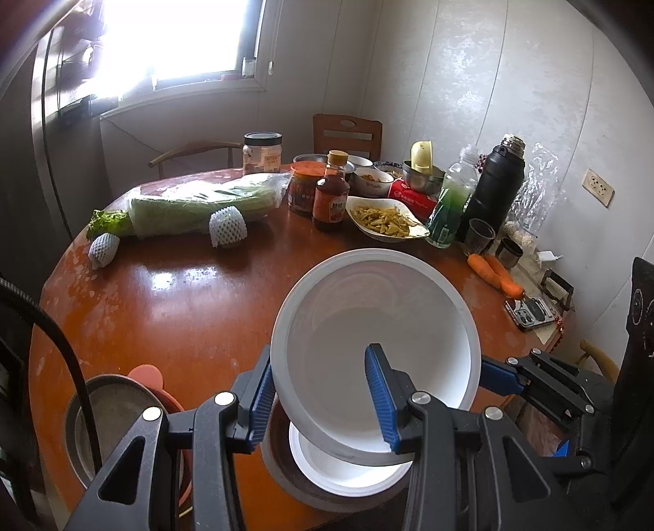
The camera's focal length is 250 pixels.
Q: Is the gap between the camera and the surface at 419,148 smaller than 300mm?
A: no
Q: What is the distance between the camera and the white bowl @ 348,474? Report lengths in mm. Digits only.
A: 182
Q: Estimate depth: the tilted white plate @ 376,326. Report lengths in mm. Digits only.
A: 153
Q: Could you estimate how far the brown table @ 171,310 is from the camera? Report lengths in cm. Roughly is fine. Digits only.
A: 29
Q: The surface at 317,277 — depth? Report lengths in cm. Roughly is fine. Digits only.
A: 12
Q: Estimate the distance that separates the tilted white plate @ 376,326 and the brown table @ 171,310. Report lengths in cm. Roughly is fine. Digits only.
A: 28
